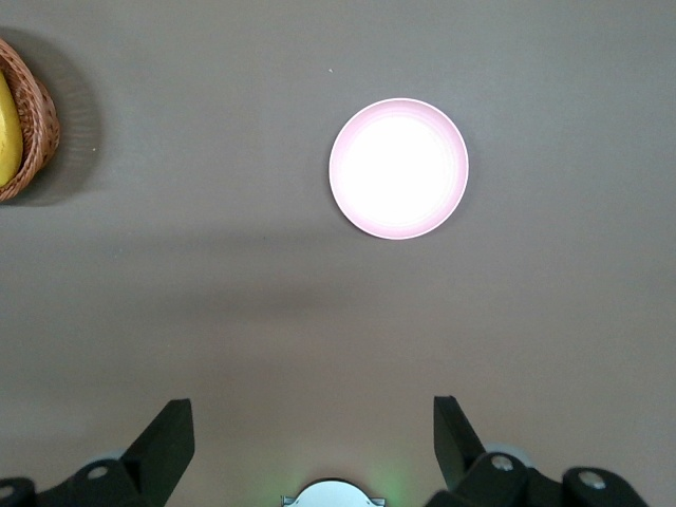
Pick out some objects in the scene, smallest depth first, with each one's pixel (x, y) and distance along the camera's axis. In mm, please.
1. brown wicker basket: [40, 126], 541 mm
2. pink plate: [398, 169], 592 mm

